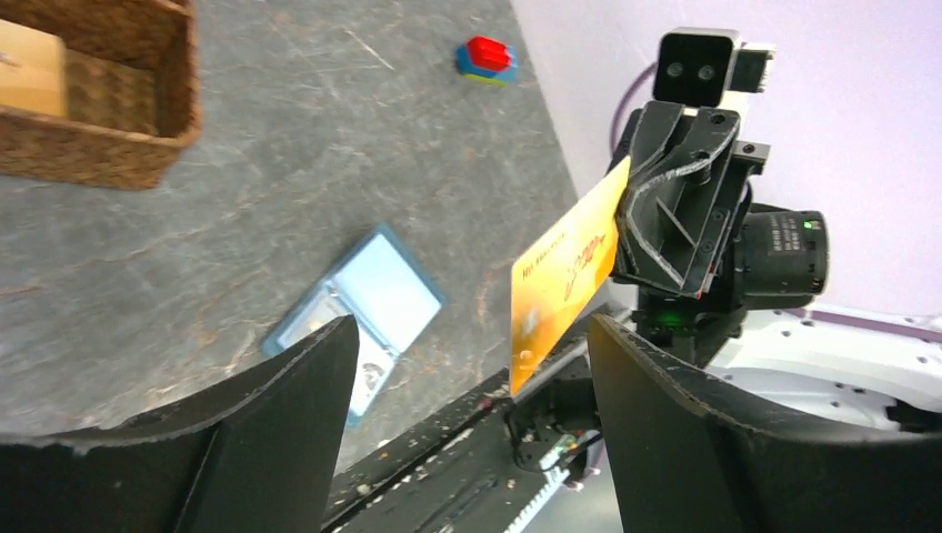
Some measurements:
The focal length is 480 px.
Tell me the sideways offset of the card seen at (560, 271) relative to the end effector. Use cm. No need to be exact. right by 3 centimeters
